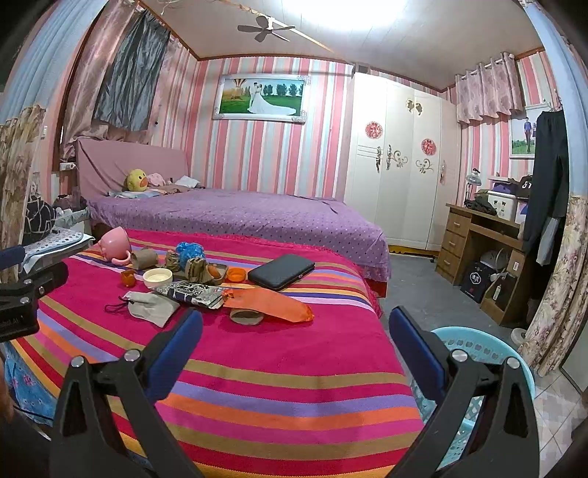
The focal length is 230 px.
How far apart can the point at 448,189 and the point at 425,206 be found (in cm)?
43.7

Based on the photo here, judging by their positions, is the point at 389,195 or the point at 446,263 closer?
the point at 446,263

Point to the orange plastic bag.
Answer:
[268, 301]

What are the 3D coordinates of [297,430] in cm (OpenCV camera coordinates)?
(0.2, 17.6, 15.7)

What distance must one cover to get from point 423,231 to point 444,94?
2346 mm

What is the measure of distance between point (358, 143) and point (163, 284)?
2.462 m

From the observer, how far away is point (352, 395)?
19.9 centimetres

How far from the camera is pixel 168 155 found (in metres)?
2.466

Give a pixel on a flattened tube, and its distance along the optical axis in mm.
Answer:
[246,317], 310 mm

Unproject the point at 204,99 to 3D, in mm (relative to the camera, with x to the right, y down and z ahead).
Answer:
(-1338, -2100, 2690)

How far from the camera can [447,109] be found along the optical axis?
82.82 inches

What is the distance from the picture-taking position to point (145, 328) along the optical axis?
248mm

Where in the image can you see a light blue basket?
(477,349)

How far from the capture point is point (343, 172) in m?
2.690

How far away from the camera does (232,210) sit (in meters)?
1.315

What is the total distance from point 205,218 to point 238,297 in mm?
958

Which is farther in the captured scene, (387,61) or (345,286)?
(387,61)

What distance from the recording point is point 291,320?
1.036 feet

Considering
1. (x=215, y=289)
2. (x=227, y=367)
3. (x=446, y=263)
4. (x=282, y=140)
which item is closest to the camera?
(x=227, y=367)

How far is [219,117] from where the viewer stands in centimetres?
277.2
